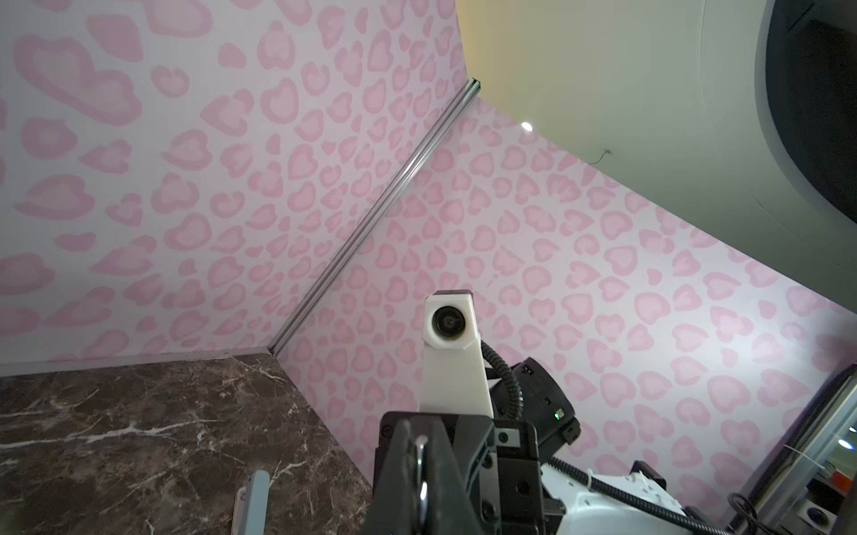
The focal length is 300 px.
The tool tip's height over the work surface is 41.6 centimeters.
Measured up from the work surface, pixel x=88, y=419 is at 0.0 centimeters.
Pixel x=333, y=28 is 65.0 centimeters above the work surface.
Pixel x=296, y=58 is 56.9 centimeters above the work surface.
